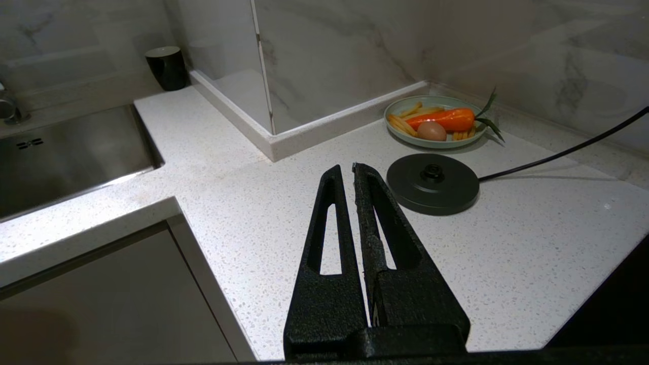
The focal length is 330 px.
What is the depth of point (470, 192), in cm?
47.2
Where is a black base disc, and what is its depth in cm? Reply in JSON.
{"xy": [433, 184], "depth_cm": 48.8}
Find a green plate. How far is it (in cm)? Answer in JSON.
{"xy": [393, 108], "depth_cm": 68.3}
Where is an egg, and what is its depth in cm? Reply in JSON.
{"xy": [431, 132], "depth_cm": 57.9}
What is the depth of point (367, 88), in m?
0.654
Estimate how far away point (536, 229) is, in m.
0.434
